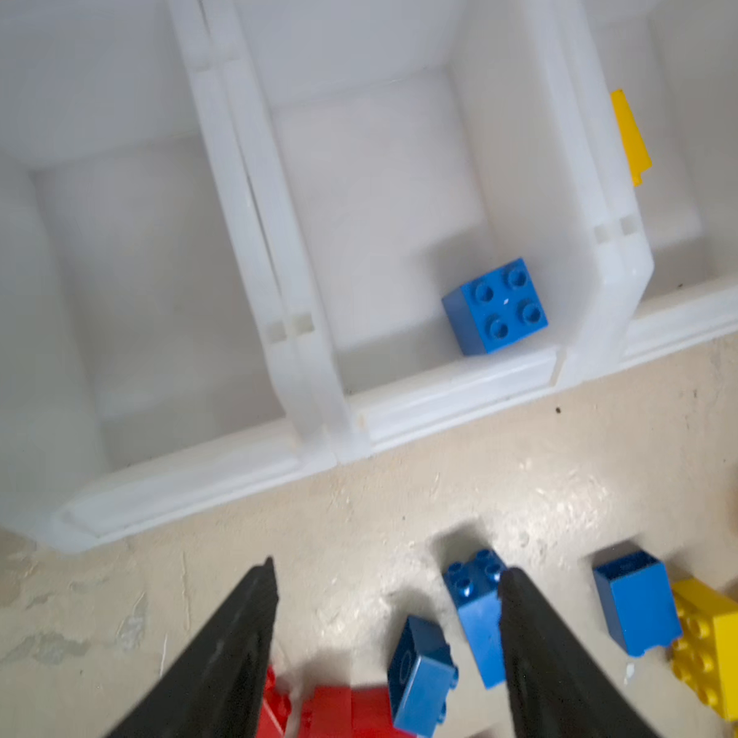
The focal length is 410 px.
depth reading for the red lego seen at x=276, y=703: 8.0 inches
the blue square brick seen at x=473, y=580 distance from the red lego seen at x=276, y=703: 4.4 inches
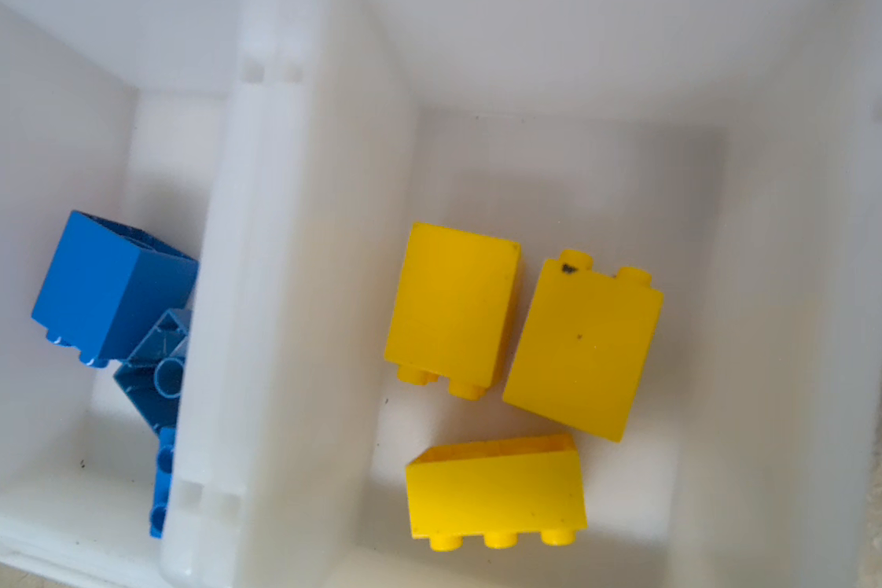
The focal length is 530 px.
depth reading for the blue lego seen at x=152, y=370: 7.5 inches
the blue lego seen at x=152, y=370 distance from the yellow brick seen at x=592, y=318: 5.9 inches
